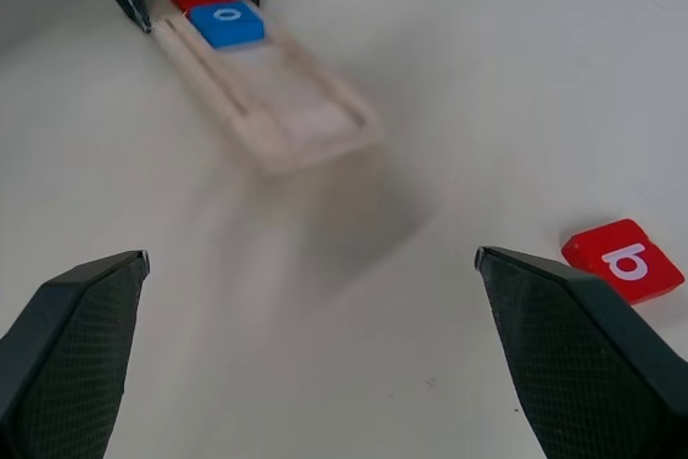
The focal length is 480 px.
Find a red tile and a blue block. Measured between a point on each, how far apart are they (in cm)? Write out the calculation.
Red tile: pixel (616, 251), depth ≈ 16.1 cm
Blue block: pixel (229, 24), depth ≈ 23.0 cm
Gap in the image plane ≈ 17.5 cm
Depth gap = 23.0 - 16.1 = 6.9 cm
Distance = √(gap in the image plane² + depth gap²) = √(17.5² + 6.9²) = 18.8 cm
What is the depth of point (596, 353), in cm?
6.6
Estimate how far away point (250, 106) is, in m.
0.205
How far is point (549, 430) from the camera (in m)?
0.077
